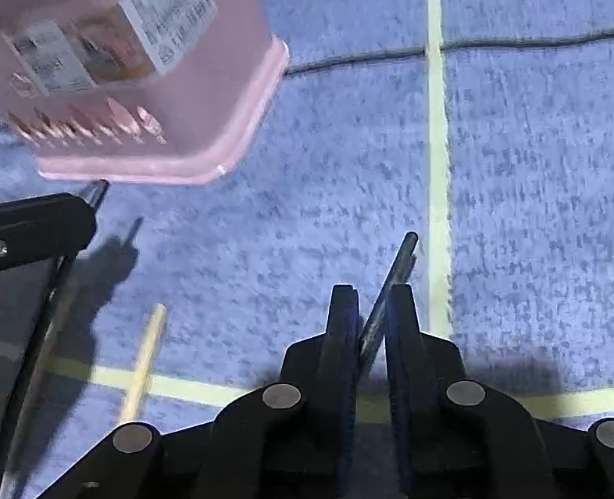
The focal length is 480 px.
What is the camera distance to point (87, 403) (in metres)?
0.16

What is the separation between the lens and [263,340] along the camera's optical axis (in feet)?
0.51

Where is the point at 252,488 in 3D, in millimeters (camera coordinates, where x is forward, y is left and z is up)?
(62, 8, -34)

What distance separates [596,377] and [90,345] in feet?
0.58

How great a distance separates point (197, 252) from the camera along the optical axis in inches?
7.18

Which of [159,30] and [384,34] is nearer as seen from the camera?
[159,30]

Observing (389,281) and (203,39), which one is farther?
(203,39)

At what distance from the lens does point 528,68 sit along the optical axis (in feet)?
0.58

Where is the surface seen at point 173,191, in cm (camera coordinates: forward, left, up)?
(20.5, 5.9, 2.4)

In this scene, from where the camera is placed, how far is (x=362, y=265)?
0.16m

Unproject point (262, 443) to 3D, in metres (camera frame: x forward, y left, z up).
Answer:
(0.071, 0.007, -0.031)

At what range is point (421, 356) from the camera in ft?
0.30

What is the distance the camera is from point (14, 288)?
0.21 metres

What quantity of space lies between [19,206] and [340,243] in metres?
0.11

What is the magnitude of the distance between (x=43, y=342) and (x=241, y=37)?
6.38 inches

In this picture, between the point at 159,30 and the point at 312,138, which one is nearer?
the point at 159,30

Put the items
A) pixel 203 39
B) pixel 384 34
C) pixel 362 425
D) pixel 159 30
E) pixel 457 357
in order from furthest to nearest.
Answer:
pixel 384 34 > pixel 203 39 > pixel 159 30 > pixel 362 425 > pixel 457 357

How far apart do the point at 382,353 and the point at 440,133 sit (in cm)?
8.8

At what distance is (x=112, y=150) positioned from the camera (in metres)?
0.21

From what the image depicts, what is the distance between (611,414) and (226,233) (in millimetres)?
145

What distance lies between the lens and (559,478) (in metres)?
0.06

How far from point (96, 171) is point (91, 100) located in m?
0.05

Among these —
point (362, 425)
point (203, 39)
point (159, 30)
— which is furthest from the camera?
point (203, 39)
